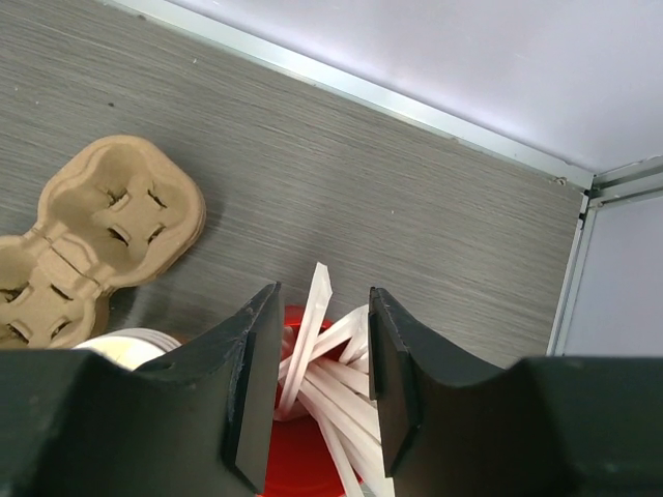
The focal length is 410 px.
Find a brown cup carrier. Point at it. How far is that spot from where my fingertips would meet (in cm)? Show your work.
Where the fingertips would meet: at (325, 297), depth ~ 14.9 cm
Brown cup carrier: at (120, 212), depth ~ 34.7 cm
Ahead = object depth - fingertip depth = 34.7 - 14.9 = 19.8 cm
Right of the fingertips ~ -18.0 cm
Down from the fingertips ~ -4.8 cm
Total distance = sqrt(ahead**2 + right**2 + down**2) = sqrt(19.8**2 + (-18.0)**2 + (-4.8)**2) = 27.2 cm
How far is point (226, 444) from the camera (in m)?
0.071
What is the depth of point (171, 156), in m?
0.381
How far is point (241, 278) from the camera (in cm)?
38.1
